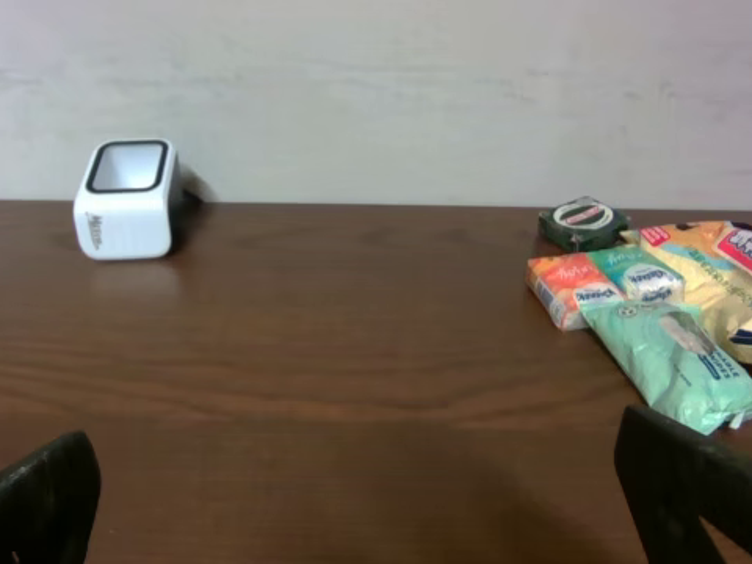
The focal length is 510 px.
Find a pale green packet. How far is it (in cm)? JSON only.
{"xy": [694, 384], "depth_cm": 30.2}
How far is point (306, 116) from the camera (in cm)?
55.8
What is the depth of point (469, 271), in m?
0.48
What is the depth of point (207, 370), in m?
0.36
